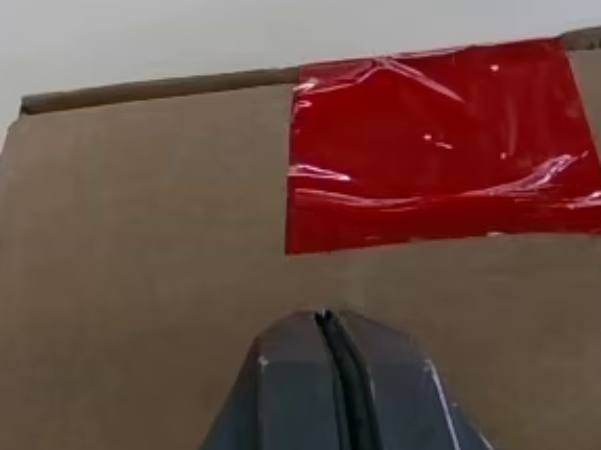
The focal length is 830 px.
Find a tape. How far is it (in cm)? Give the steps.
Location: (440, 170)
Endpoints: (289, 155), (590, 134)
Size in the image = √((590 − 289)² + (155 − 134)²) = 302 px
Physical size ≈ 4.3 cm
Depth = focal length × physical size ÷ size in the image = 830 × 4.3 ÷ 302 = 11.8 cm
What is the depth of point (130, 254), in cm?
12.0
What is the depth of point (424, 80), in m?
0.130
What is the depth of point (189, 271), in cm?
11.6
